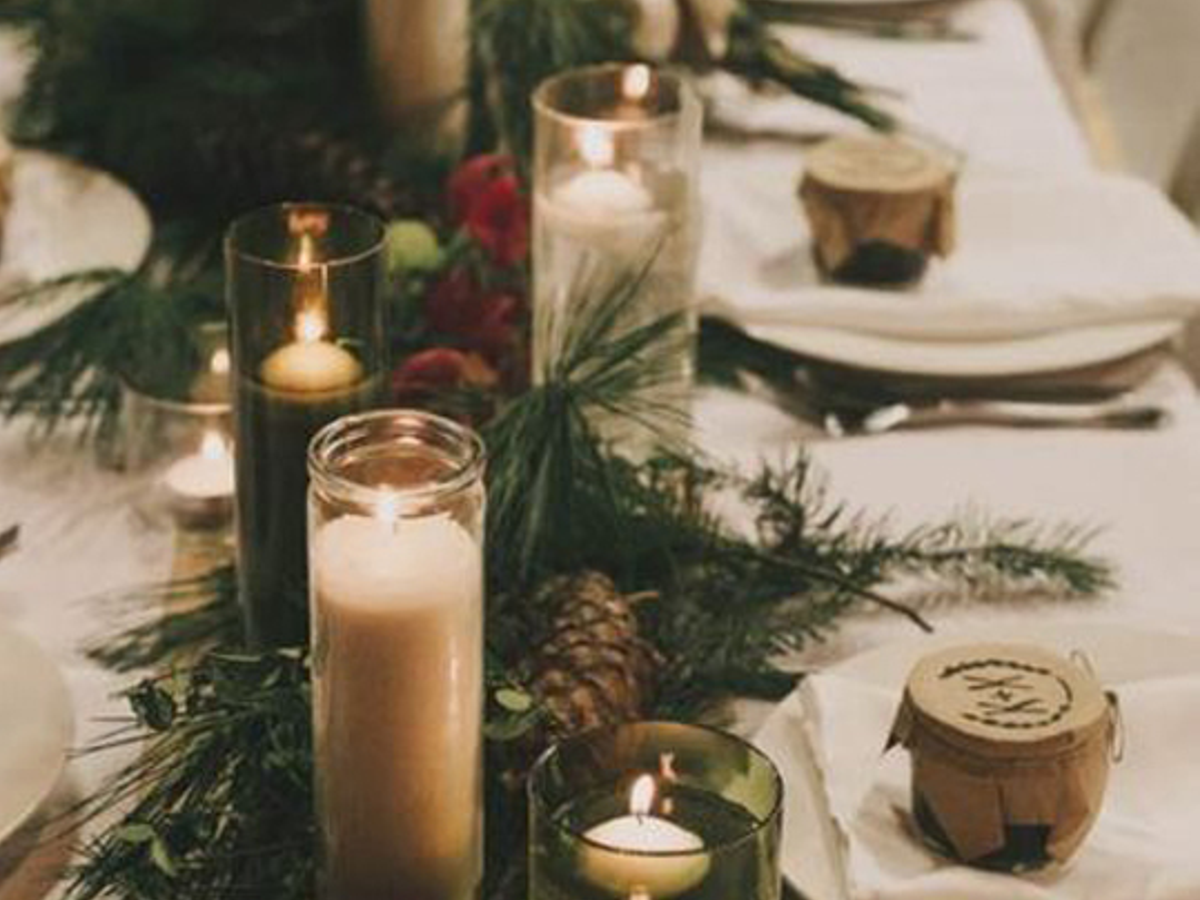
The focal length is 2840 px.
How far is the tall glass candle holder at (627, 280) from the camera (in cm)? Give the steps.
Endpoints: (627, 64), (627, 449)
Actual size ≈ 17.5 cm
Size in pixels = 449 − 64 = 385 px
Depth = focal length × actual size ÷ size in pixels = 2840 × 17.5 ÷ 385 = 129.1 cm
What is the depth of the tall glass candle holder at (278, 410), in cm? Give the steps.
Endpoints: (301, 204), (301, 647)
Actual size ≈ 17.2 cm
Size in pixels = 647 − 204 = 443 px
Depth = focal length × actual size ÷ size in pixels = 2840 × 17.2 ÷ 443 = 110.3 cm
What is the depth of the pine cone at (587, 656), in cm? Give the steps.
Endpoints: (591, 571), (590, 734)
Actual size ≈ 6.1 cm
Size in pixels = √((591 − 590)² + (734 − 571)²) = 163 px
Depth = focal length × actual size ÷ size in pixels = 2840 × 6.1 ÷ 163 = 106.3 cm
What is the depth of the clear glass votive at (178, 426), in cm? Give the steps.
Endpoints: (202, 326), (210, 530)
Actual size ≈ 9.7 cm
Size in pixels = √((210 − 202)² + (530 − 326)²) = 204 px
Depth = focal length × actual size ÷ size in pixels = 2840 × 9.7 ÷ 204 = 135.0 cm
